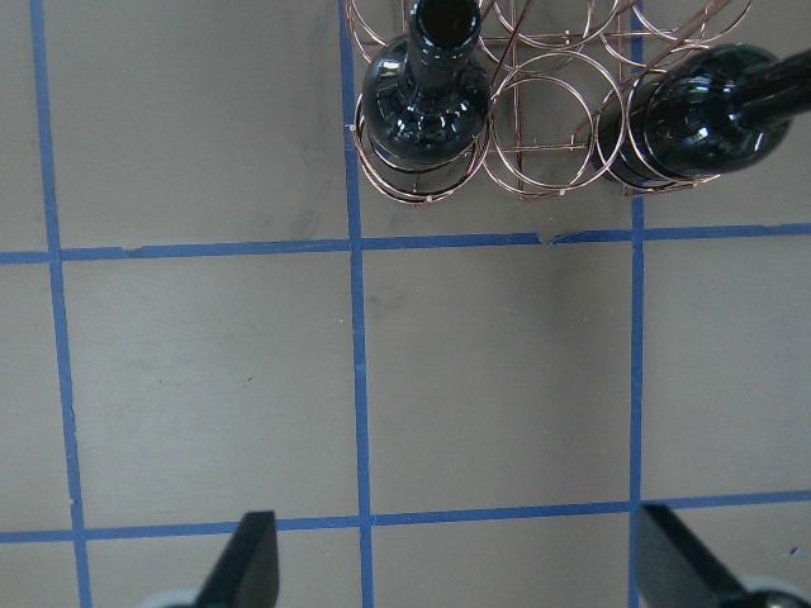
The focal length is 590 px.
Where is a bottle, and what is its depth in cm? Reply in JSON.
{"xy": [426, 94], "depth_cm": 28.9}
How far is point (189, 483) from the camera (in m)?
0.500
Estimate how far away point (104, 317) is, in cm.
48.3
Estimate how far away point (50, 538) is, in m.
0.499
